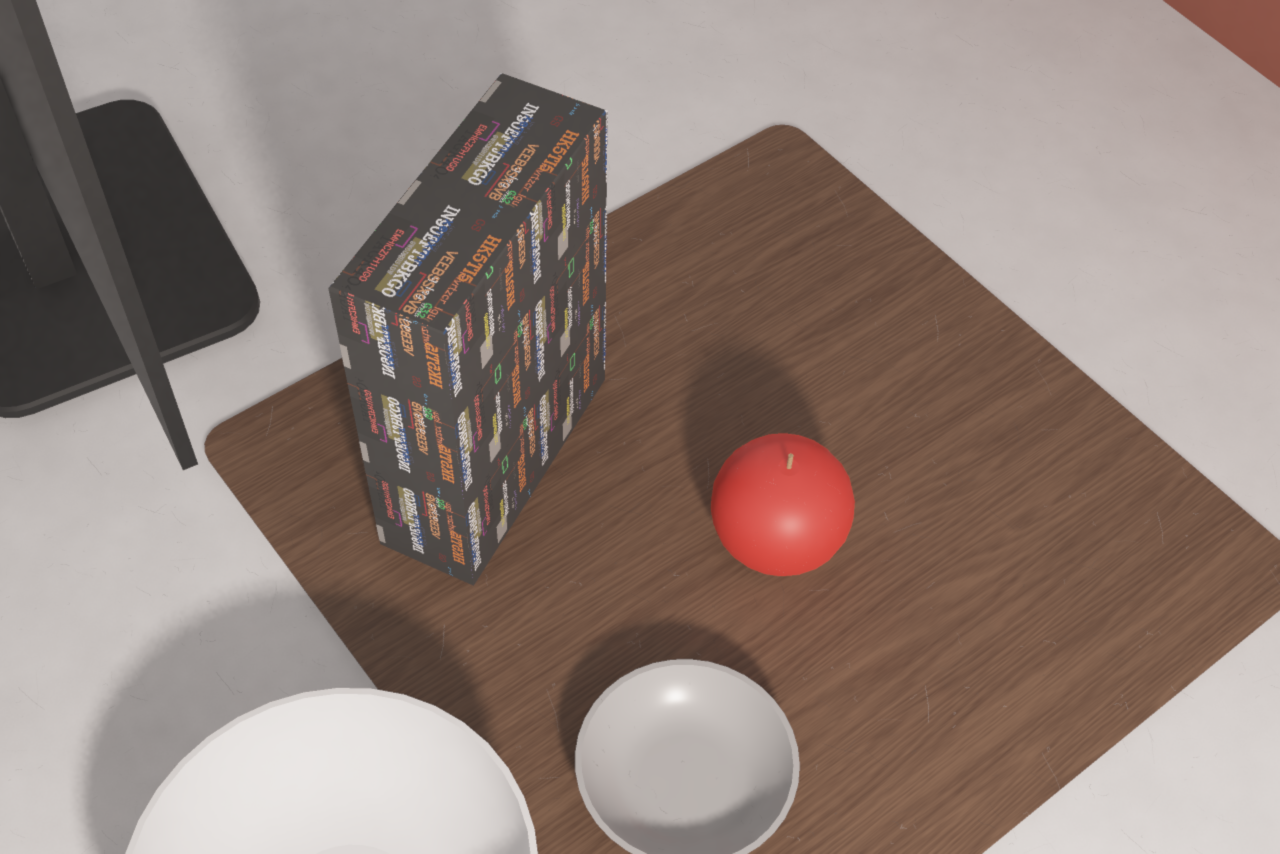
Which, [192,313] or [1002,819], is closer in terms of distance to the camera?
[1002,819]

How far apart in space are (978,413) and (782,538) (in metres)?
0.181

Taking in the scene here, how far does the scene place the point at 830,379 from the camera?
93.3 cm

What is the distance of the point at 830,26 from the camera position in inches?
44.15

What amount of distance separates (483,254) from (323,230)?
1.062 feet

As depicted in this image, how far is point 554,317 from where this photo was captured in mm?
802

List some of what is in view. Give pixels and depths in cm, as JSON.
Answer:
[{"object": "box", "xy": [479, 323], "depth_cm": 70.9}]

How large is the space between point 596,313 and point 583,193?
0.347ft

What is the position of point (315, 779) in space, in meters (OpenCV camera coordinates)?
(-0.155, 0.168, 0.763)

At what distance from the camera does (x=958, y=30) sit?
1122mm

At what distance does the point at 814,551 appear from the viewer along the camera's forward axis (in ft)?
2.667

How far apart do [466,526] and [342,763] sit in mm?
129

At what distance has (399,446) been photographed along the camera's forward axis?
0.767 m

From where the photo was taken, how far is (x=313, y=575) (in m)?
0.847

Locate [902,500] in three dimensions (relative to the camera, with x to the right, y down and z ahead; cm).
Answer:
(14.5, 4.1, 88.4)

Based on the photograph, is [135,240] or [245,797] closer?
[245,797]

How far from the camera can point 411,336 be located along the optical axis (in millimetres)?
689

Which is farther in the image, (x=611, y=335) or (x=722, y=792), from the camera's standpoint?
(x=611, y=335)
